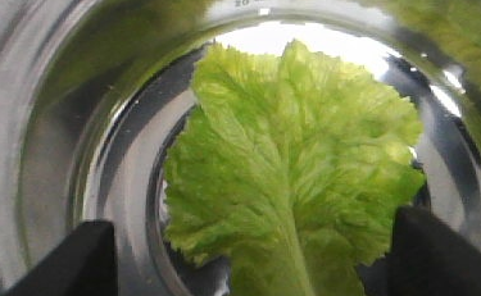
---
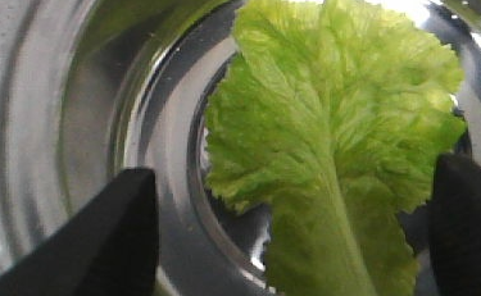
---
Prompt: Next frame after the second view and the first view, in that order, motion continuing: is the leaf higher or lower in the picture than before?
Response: lower

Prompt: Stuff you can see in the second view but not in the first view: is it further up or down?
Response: down

